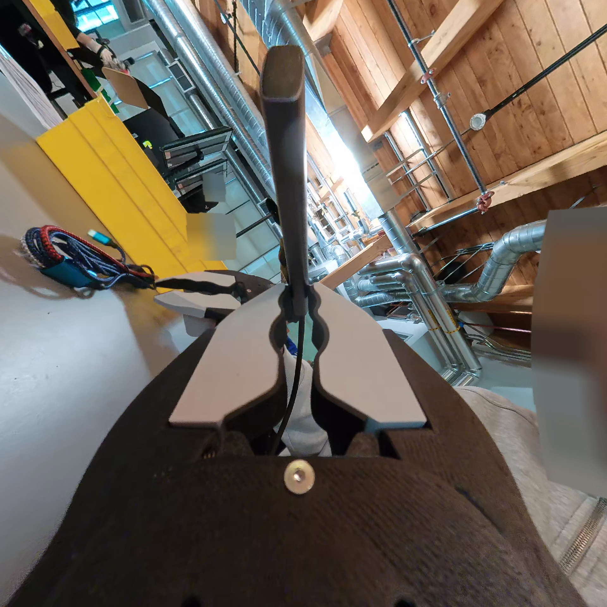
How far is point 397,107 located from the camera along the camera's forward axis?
2.489 metres

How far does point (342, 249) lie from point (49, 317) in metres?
4.426

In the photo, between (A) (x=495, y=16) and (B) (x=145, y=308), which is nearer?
(B) (x=145, y=308)

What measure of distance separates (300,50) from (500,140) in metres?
3.122

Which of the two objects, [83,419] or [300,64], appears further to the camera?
[83,419]

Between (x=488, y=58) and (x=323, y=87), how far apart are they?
1379 millimetres

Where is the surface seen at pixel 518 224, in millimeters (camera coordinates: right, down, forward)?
(2151, -791, 2554)

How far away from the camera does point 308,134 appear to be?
439.2 cm

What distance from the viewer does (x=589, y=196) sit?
1.990 meters

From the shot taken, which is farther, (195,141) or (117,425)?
(195,141)

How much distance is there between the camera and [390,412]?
0.216ft

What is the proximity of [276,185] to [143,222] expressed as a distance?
0.365 m

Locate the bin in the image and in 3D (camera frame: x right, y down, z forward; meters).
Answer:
(120, 171), at (-0.248, -0.180, 0.346)

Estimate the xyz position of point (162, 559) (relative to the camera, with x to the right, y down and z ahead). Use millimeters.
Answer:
(-22, 40, 40)

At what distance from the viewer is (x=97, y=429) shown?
12.1 cm

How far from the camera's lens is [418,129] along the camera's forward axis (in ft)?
9.120

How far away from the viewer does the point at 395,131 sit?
3.047 m

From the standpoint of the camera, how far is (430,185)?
3086 millimetres

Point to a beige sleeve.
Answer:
(513, 436)

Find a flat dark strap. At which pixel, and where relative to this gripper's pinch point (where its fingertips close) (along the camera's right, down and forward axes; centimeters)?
[285, 157], offset (-0.3, -3.0, -7.5)
